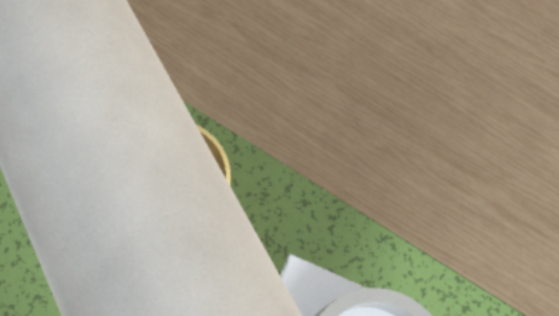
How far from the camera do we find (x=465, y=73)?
1.709 m

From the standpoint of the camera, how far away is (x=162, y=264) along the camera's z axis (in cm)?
30.4

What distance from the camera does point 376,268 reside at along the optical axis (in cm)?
86.5

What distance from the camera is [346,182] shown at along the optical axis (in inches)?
63.75

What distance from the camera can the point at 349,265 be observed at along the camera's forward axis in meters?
0.861

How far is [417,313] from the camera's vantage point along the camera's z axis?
27.80 inches

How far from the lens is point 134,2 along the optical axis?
1.626 m

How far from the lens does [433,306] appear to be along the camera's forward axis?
0.866 metres
